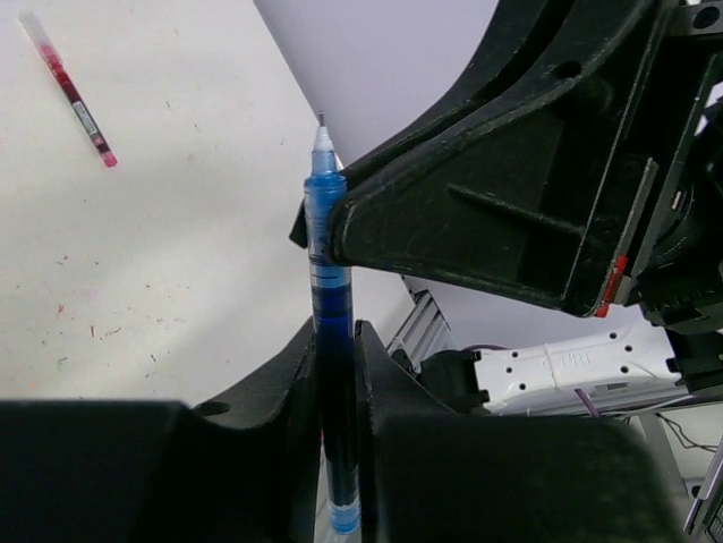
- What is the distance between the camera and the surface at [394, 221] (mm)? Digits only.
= 102
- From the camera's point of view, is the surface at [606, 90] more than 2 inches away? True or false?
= True
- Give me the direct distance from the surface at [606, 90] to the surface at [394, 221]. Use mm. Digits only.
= 78
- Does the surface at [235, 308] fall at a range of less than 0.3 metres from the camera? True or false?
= False
